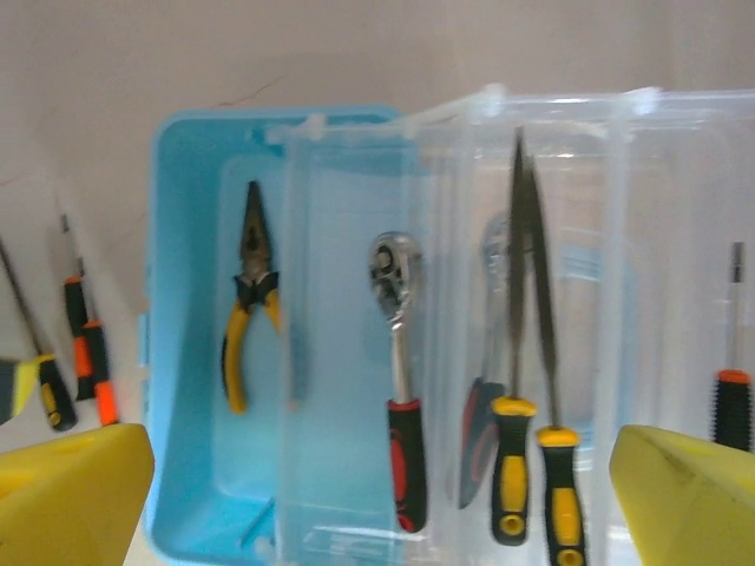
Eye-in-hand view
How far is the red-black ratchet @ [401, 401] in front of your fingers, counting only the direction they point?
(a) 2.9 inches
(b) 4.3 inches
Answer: b
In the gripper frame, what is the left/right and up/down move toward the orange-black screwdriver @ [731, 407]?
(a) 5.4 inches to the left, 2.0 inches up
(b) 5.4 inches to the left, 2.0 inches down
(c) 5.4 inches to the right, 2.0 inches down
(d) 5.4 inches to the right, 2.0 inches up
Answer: c
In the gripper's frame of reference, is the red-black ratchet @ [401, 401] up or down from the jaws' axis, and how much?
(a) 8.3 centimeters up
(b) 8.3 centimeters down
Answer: b
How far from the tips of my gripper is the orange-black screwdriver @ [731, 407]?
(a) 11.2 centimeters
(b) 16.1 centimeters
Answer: b
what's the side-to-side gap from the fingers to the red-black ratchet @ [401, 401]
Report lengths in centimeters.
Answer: 1.1 centimeters to the right
